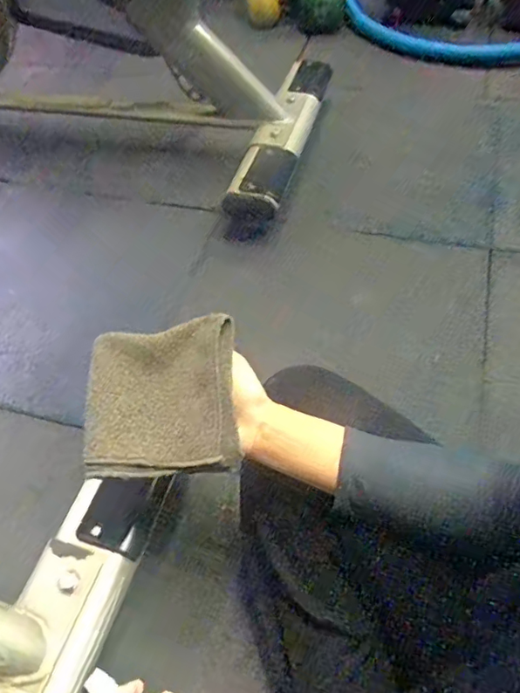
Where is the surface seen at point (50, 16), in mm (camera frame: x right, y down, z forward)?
(-399, -628, 971)

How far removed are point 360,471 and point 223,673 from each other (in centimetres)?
30.1

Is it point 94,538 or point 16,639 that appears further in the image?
point 94,538

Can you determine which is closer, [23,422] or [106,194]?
[23,422]

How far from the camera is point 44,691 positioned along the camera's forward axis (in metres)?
0.469

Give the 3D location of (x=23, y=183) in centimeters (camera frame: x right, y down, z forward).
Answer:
(-52.5, -36.2, 113.5)

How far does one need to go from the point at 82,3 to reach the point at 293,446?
0.918m

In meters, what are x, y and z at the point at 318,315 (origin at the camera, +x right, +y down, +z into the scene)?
(0.122, -0.064, 1.057)

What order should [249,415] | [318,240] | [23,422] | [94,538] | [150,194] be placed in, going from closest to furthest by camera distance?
[249,415]
[94,538]
[23,422]
[318,240]
[150,194]

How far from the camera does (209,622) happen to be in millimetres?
578

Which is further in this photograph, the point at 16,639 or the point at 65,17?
the point at 65,17

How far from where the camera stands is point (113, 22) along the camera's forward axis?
928 mm

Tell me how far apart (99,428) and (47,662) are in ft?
0.773

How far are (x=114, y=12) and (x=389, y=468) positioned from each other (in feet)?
3.013

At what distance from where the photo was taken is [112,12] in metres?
0.908

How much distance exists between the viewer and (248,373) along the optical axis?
45.0 cm

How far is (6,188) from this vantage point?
1144 millimetres

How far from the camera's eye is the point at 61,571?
52.9 cm

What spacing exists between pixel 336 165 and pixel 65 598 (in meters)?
0.663

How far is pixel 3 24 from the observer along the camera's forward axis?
1007 mm

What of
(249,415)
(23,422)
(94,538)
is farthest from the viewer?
(23,422)

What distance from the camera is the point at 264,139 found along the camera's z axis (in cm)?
91.9

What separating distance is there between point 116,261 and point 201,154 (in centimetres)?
32.2
